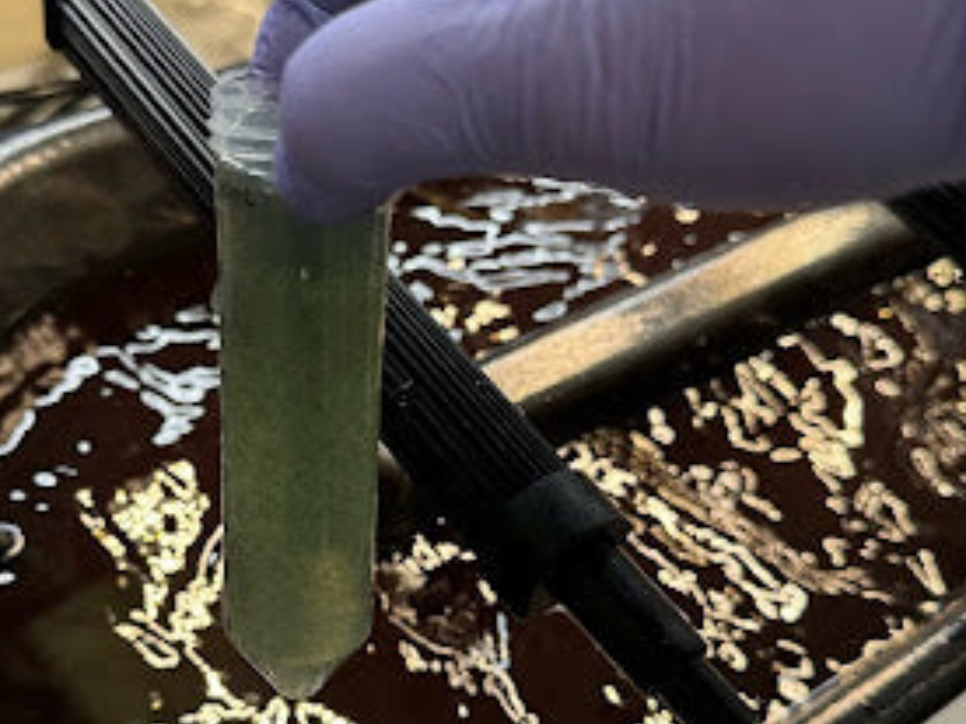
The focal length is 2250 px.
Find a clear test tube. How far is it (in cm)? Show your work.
Position in the image: (295, 403)
Endpoints: (267, 82), (309, 690)
Span in the image = √((309 - 267)² + (690 - 82)²) = 609 px
True span ≈ 11.3 cm
Depth = focal length · true span / span in the image = 2250 · 11.3 / 609 = 41.7 cm
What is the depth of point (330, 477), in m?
0.425
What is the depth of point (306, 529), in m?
0.432
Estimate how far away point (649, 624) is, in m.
0.417
